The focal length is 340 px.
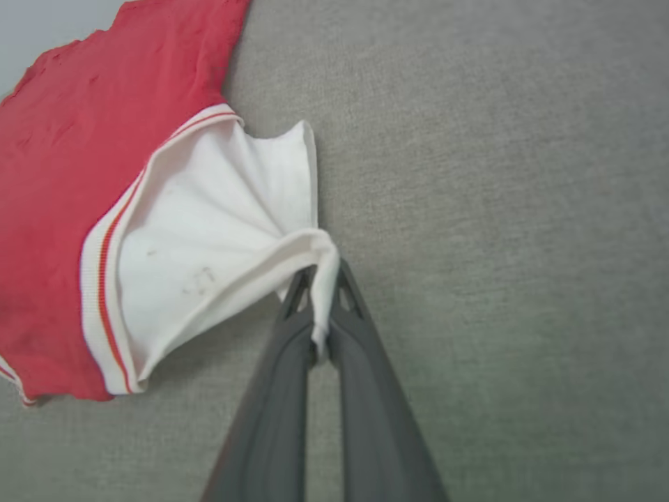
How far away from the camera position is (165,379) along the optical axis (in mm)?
148

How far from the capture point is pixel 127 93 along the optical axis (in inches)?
9.80

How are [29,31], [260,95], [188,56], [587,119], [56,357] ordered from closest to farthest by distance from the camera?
[587,119]
[56,357]
[260,95]
[188,56]
[29,31]

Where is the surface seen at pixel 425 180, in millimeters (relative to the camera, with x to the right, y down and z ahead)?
(38, -30, 144)

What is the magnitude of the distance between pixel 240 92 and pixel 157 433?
192 millimetres

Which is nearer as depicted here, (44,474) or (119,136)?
(44,474)

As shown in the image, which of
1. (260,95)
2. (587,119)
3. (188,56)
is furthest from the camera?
(188,56)

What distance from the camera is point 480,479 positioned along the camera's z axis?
103 millimetres

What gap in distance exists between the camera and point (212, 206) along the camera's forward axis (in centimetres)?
15.4

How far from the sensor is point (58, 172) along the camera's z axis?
22.8 cm

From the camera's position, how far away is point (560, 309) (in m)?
0.114

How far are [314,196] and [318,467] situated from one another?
0.338ft

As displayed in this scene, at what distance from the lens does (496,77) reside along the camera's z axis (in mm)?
156

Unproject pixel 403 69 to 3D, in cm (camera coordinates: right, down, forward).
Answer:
(3.5, -9.3, 17.2)

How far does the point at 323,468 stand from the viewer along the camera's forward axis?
0.112 meters

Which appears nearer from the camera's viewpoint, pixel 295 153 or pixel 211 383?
pixel 211 383

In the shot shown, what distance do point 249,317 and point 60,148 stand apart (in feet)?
0.754

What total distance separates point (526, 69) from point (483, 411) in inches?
5.73

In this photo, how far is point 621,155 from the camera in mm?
128

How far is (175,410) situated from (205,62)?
209 millimetres

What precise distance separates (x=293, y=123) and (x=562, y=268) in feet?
0.464

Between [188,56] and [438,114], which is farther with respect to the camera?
[188,56]

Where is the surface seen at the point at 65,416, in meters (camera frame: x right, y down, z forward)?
(-0.131, 0.081, 0.155)
